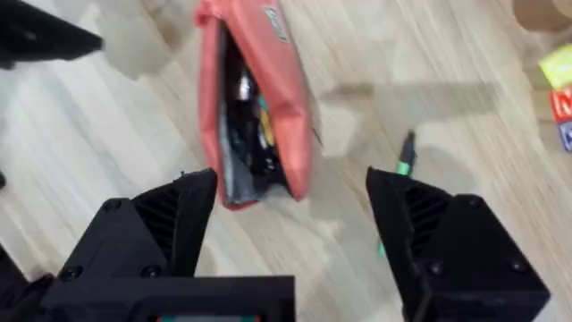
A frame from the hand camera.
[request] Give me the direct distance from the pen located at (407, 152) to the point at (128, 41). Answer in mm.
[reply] It's about 337 mm.
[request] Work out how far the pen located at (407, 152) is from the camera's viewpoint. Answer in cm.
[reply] About 34.6 cm from the camera.
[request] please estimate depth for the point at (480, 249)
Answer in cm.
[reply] 11.4 cm from the camera.
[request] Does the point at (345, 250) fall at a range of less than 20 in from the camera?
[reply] Yes
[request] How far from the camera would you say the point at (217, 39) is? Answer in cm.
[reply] I'd say 27.3 cm.
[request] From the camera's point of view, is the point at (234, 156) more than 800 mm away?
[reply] No
